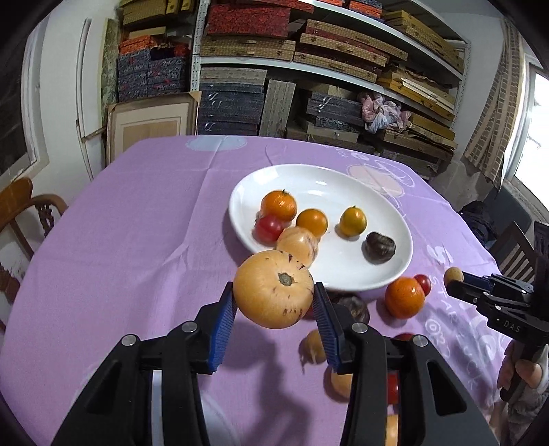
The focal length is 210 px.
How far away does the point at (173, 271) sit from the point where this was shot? Approximately 21.2 cm.
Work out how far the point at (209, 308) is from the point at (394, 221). Approximately 30.6 cm.
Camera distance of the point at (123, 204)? Approximately 28.2 cm.
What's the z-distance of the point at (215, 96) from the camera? Approximately 104.1 cm.
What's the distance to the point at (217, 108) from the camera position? Approximately 109.1 cm.
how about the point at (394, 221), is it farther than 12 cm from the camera Yes.
